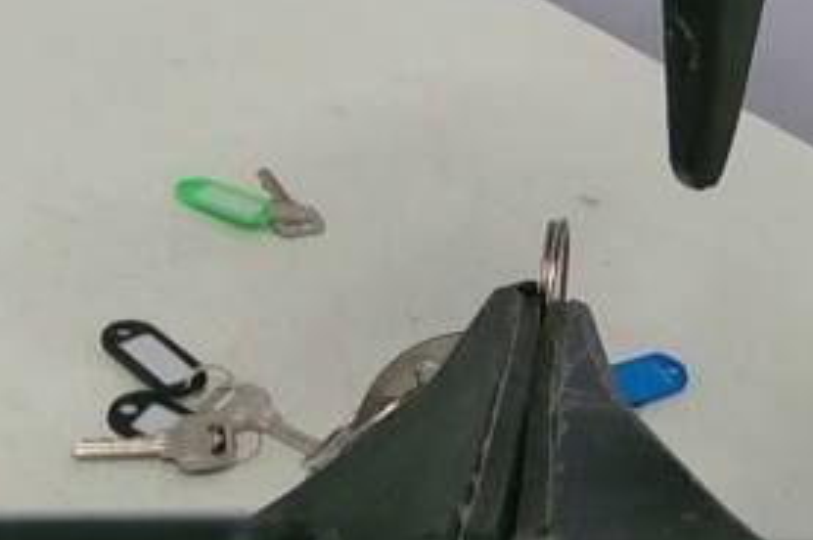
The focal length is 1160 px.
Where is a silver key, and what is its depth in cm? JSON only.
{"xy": [206, 441], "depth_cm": 41.0}
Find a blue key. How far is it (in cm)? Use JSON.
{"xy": [650, 380], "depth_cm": 49.9}
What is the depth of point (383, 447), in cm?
9.4
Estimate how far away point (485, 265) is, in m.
0.544
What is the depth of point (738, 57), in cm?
18.3
